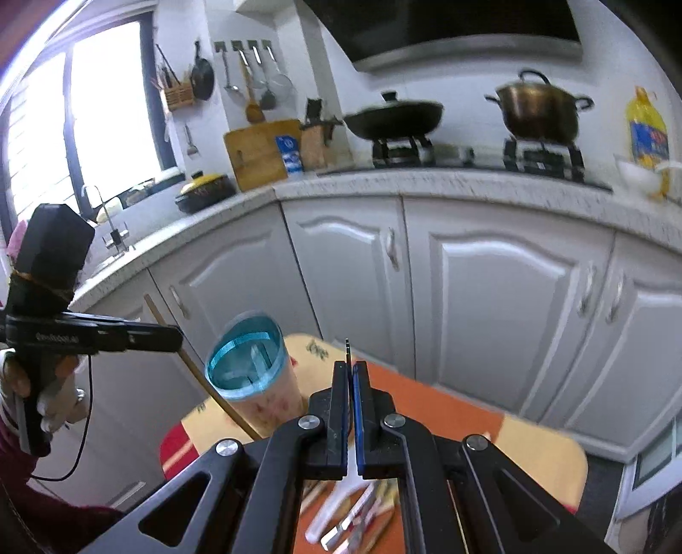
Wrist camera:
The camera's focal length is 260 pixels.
I'm wondering how far point (206,312) is from the wok @ (392,117). Measure in m. Just the number.

0.784

Is the wok @ (392,117) more remote from the camera than the cup @ (247,365)?

yep

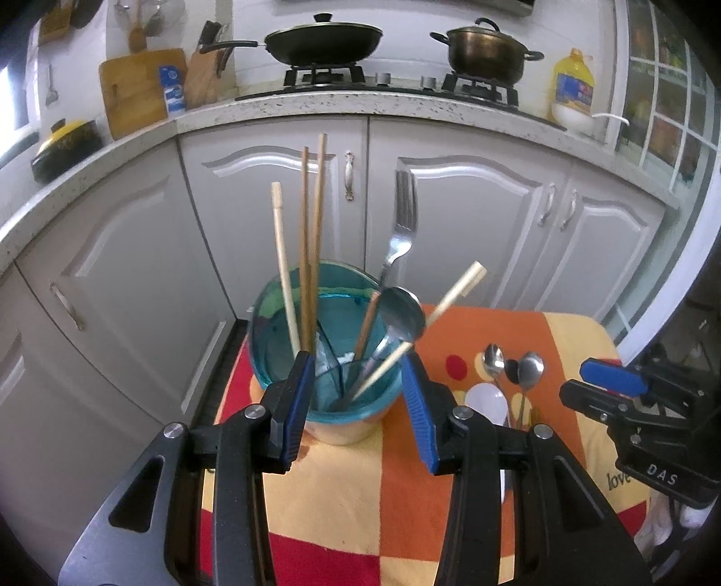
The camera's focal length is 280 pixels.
I'm wondering how far the stone counter @ (315,104) is from the metal spoon @ (403,310). Measure in m. Just the number.

0.440

Is the metal spoon @ (403,310) more remote from the camera than the stone counter @ (315,104)?

nope

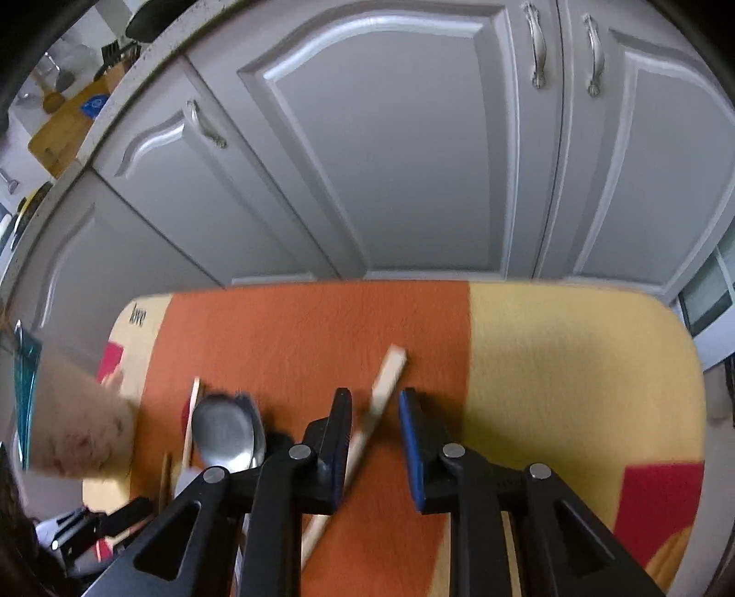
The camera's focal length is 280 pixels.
I'm wondering how far point (588,350) is from the wooden stick @ (388,374). Measure in m. Just the number.

0.101

Is point (196,195) more remote from the camera than the wooden stick @ (388,374)?

yep

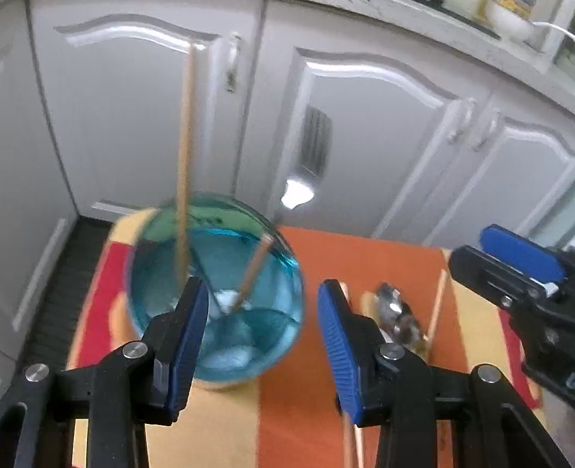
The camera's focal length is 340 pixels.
I'm wondering how far point (432,98) is from the table @ (304,441). Measure in m. Just the number.

0.578

Is point (232,229) more remote from the camera than point (432,98)?

nope

